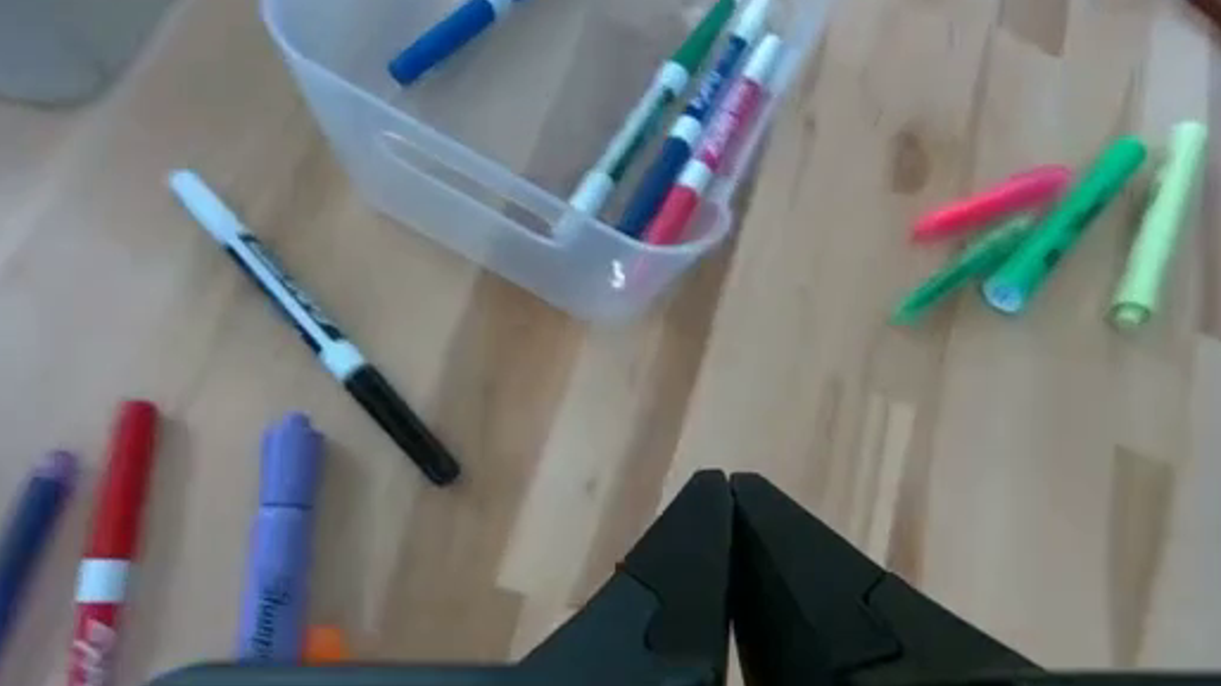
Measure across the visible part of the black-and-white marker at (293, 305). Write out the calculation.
Physical size ≈ 13.9 cm
Edges: (173, 171), (451, 480)
Size in pixels = √((451 − 173)² + (480 − 171)²) = 416 px
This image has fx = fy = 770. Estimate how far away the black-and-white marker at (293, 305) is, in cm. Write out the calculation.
Depth = focal length × physical size ÷ size in pixels = 770 × 13.9 ÷ 416 = 25.7 cm
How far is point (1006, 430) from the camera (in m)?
0.314
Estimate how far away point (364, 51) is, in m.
0.289
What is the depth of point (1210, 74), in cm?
41.0
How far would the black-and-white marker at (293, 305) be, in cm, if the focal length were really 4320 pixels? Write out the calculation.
Depth = focal length × physical size ÷ size in pixels = 4320 × 13.9 ÷ 416 = 144.3 cm
